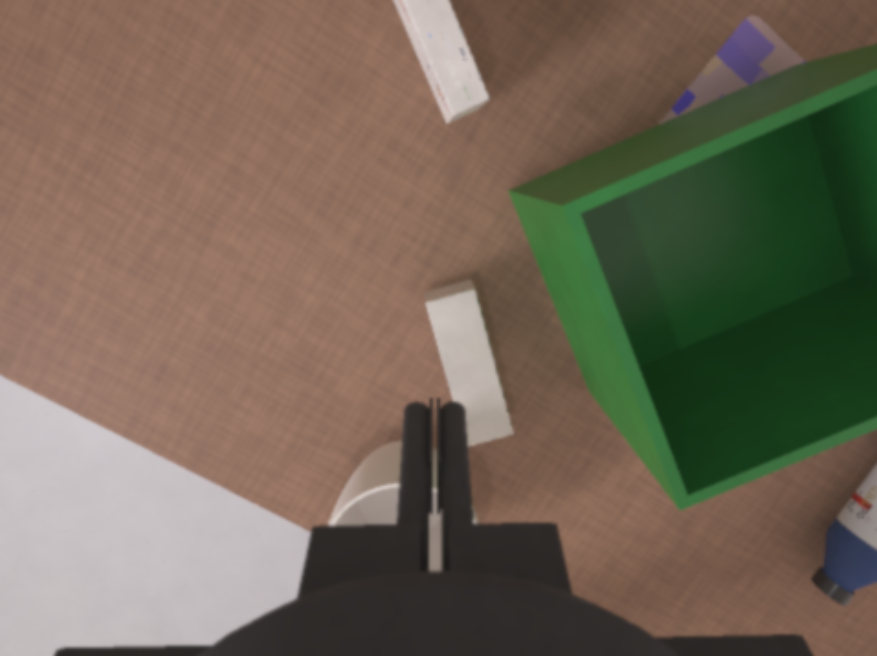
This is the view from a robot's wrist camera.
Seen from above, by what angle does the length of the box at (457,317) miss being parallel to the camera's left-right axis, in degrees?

75°

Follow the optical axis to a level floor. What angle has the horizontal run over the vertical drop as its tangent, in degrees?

16°

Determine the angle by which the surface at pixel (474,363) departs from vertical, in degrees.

90°

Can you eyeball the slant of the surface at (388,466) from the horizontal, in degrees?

84°

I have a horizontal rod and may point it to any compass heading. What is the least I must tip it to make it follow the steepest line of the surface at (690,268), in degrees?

0°

